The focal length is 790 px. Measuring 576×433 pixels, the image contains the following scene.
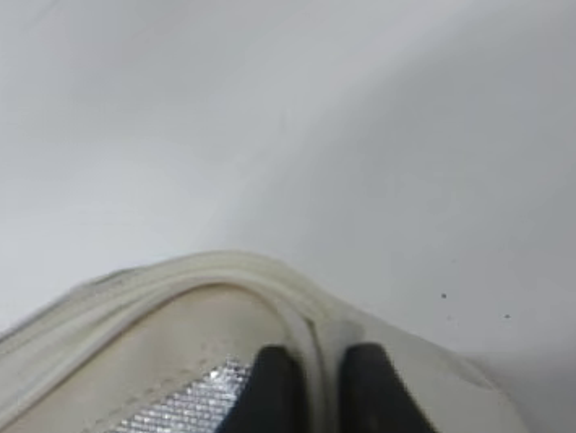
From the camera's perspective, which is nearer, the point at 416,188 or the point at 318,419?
the point at 318,419

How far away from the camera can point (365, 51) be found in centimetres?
27.7

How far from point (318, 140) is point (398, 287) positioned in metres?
0.061

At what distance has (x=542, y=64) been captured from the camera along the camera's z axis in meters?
0.246

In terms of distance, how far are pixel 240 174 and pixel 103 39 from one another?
9.6cm

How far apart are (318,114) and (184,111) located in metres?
0.058

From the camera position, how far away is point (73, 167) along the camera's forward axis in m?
0.330

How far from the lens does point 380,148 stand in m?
0.266

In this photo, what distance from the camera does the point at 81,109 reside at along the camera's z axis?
33.5 centimetres

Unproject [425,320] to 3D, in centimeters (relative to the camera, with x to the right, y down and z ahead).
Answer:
(4.3, 3.2, 24.4)

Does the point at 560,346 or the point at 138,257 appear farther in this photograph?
the point at 138,257

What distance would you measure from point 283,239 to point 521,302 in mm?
85

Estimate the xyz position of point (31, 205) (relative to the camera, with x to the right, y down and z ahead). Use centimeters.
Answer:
(-10.5, -0.4, 33.6)

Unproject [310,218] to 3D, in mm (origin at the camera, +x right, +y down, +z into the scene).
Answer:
(8, 1, 272)

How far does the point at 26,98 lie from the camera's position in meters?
0.352

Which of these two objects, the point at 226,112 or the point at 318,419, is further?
the point at 226,112

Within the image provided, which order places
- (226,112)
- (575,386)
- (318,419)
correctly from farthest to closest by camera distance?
1. (226,112)
2. (575,386)
3. (318,419)

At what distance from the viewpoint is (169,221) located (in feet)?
0.985

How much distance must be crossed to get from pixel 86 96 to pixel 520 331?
0.202 metres

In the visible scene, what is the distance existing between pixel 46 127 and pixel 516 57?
7.74 inches

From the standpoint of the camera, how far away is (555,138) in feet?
0.781

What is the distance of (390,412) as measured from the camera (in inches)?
3.70

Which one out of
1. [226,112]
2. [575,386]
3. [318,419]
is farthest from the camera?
[226,112]
